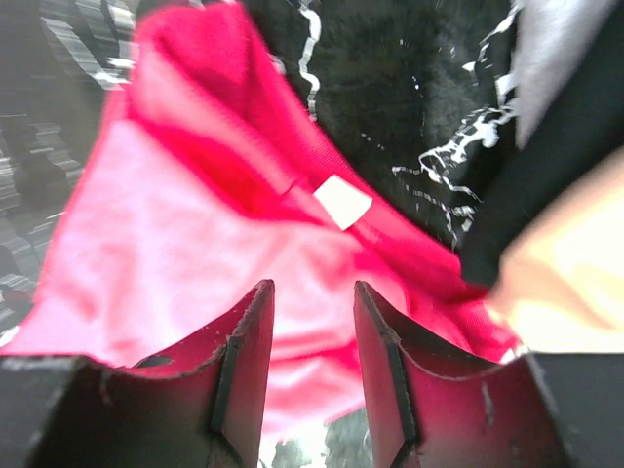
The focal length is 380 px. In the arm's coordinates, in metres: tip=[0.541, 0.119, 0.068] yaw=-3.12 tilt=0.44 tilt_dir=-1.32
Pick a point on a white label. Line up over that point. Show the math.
White label: at (345, 204)
Spot straight below the gripper: (320, 244)
Error right in the image: about 0.011 m
Error up in the image: about 0.021 m
Image right, in the arm's axes = (cos(yaw), sin(yaw)) = (cos(-3.12), sin(-3.12)) = (-1.000, -0.022)
Image up, in the arm's axes = (-sin(yaw), cos(yaw)) = (0.022, -1.000)
Move = error right * image right + error up * image up = 0.011 * (-1.000, -0.022) + 0.021 * (0.022, -1.000) = (-0.011, -0.021) m
New position = tip + move = (0.541, 0.119) + (-0.011, -0.021) = (0.530, 0.098) m
Length of the move = sqrt((-0.011)^2 + (-0.021)^2) = 0.024 m
Lined up before moving (within 0.02 m)? 0.024 >= 0.02, so no
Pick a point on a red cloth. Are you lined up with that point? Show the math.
Red cloth: at (193, 207)
Spot straight below the gripper: (320, 244)
Error right in the image: about -0.058 m
Error up in the image: about 0.020 m
Image right, in the arm's axes = (cos(yaw), sin(yaw)) = (cos(-3.12), sin(-3.12)) = (-1.000, -0.022)
Image up, in the arm's axes = (-sin(yaw), cos(yaw)) = (0.022, -1.000)
Move = error right * image right + error up * image up = -0.058 * (-1.000, -0.022) + 0.020 * (0.022, -1.000) = (0.058, -0.019) m
New position = tip + move = (0.541, 0.119) + (0.058, -0.019) = (0.599, 0.100) m
Length of the move = sqrt(0.058^2 + (-0.019)^2) = 0.061 m
Lined up (within 0.02 m)? 0.061 >= 0.02, so no
